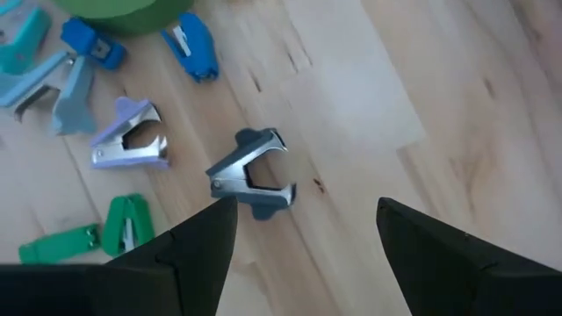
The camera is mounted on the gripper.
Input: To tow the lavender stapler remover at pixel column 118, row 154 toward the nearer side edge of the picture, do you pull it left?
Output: Yes.
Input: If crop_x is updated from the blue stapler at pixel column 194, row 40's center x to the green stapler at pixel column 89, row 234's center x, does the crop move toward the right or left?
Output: Left.
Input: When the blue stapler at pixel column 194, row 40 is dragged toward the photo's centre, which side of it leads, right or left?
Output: Right.
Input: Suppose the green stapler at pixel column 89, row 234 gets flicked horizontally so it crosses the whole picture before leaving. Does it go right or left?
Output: Right.
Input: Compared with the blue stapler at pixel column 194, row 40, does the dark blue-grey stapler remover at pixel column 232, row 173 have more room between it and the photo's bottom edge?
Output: No.
